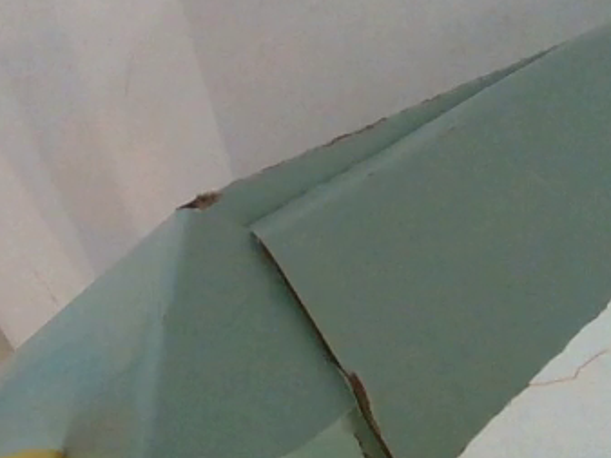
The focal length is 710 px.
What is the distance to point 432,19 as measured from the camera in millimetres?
197

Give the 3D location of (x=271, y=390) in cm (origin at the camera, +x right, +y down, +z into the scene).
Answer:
(-0.4, 1.6, 7.3)

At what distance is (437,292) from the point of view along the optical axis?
0.084 metres

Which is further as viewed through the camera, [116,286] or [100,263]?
[100,263]

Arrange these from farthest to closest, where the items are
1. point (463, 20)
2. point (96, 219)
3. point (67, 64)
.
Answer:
point (96, 219) → point (67, 64) → point (463, 20)

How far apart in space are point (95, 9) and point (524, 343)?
0.871 feet

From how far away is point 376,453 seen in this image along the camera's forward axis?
0.076 m

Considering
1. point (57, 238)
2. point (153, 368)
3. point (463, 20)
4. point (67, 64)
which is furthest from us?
point (57, 238)

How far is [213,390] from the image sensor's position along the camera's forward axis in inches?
2.80

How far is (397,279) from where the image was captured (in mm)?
81

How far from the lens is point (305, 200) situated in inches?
3.18

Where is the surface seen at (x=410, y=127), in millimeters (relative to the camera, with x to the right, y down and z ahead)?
(13, -13, 93)

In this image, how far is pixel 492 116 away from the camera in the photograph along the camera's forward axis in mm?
95

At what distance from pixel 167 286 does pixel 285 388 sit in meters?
0.016

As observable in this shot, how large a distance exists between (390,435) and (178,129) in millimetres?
243

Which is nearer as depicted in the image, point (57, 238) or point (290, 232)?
point (290, 232)

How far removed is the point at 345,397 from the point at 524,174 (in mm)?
40

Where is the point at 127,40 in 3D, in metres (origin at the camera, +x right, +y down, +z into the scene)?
(-0.075, -0.080, 0.295)

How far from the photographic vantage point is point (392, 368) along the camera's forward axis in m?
0.078

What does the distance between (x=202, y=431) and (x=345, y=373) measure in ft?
0.053

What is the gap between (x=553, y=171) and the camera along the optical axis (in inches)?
3.88

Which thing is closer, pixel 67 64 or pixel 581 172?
pixel 581 172
